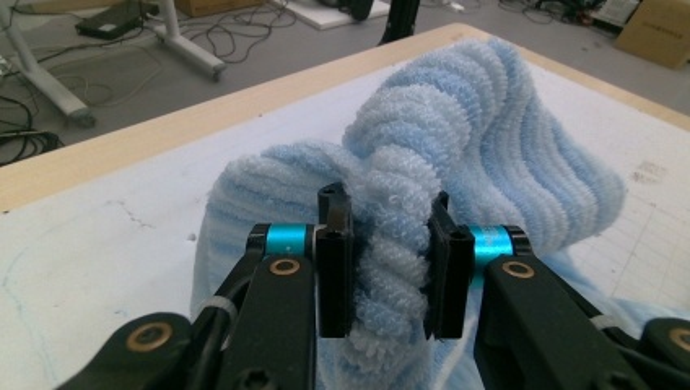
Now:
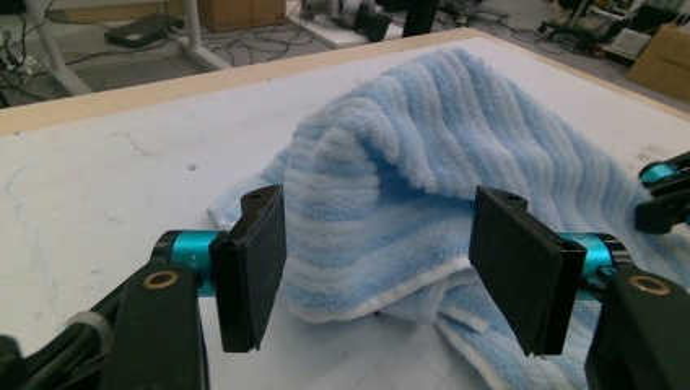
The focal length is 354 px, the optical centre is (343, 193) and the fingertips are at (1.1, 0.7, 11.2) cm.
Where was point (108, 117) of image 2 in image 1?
[99, 180]
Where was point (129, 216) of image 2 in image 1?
[135, 307]
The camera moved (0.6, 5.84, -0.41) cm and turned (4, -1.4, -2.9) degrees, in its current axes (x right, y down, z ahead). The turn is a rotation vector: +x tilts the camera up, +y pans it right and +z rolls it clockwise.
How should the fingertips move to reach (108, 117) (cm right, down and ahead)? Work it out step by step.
Match in image 1: (99, 180)
Lens distortion: small
With the camera's turn undone = (99, 180) rotated by (-4, 1.4, 2.9) degrees = (112, 193)
Shift in y = 193 - 117 = 76 px
Pixels from centre = 193 - 193 = 0 px
Depth = (focal length × move down - pixels from centre × move ahead) / shift = (354 × 5.84 - 0 × (-0.41)) / 76 = (2067.36 - 0) / 76 = 2067.36 / 76 = 27.2 cm
Right of the camera ≈ -18.3 cm
Down from the camera ≈ -5.9 cm
Offset = (right, down, depth) - fingertips = (-18.3, -5.9, 27.2) - (1.1, 0.7, 11.2) = (-19.4, -6.6, 16.0) cm
Between the fingers? no
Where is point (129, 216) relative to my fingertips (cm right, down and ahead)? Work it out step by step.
Match in image 1: (135, 307)
Lens distortion: small
With the camera's turn undone = (135, 307) rotated by (-4, 1.4, 2.9) degrees = (135, 322)
Shift in y = 322 - 216 = 106 px
Pixels from centre = 322 - 193 = 129 px
Depth = (focal length × move down - pixels from centre × move ahead) / shift = (354 × 5.84 - 129 × (-0.41)) / 106 = (2067.36 - (-52.89)) / 106 = 2120.25 / 106 = 20.0 cm
Right of the camera = (x - centre x) × depth / focal length = (129 - 343) × 20.0 / 354 = -12.1 cm
Down from the camera = (y - centre y) × depth / focal length = (216 - 193) × 20.0 / 354 = 1.3 cm
Offset = (right, down, depth) - fingertips = (-12.1, 1.3, 20.0) - (1.1, 0.7, 11.2) = (-13.2, 0.6, 8.8) cm
Between the fingers? no
